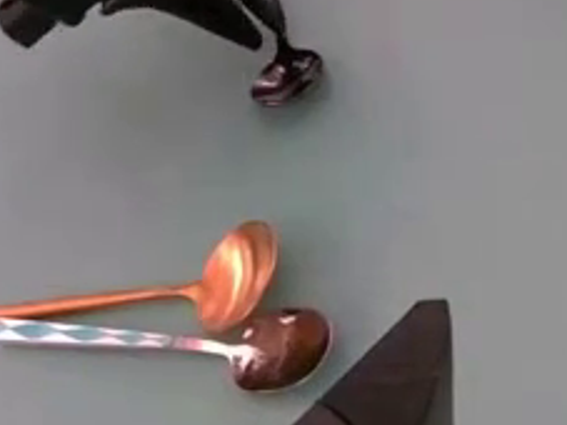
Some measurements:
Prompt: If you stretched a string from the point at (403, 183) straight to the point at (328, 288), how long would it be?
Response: 5.8 centimetres

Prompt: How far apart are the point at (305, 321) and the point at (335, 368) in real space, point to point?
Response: 2.4 centimetres

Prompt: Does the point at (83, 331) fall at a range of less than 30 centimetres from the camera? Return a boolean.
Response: False

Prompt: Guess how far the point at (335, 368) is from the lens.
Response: 33.4 centimetres

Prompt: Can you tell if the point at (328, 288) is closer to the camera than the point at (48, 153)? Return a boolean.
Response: True

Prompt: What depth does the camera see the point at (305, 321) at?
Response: 32.9 centimetres

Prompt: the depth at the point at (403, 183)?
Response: 36.4 centimetres

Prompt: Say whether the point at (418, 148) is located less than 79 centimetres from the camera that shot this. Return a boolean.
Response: True

